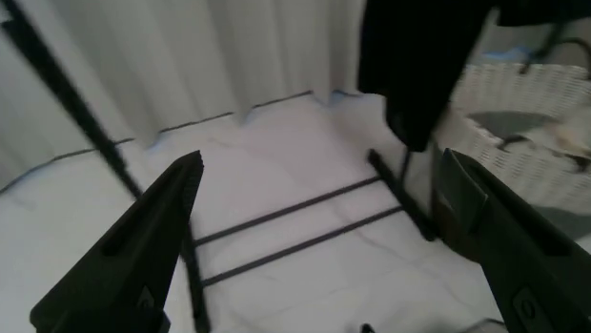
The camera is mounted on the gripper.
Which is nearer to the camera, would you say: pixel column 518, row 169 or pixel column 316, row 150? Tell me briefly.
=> Pixel column 518, row 169.
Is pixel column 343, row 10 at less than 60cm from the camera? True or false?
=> false
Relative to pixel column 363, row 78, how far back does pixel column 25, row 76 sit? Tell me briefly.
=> Around 17.2cm deeper.
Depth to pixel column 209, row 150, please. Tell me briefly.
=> Roughly 126.3cm from the viewpoint.
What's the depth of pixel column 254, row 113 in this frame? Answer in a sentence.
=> It's roughly 141.6cm from the lens.
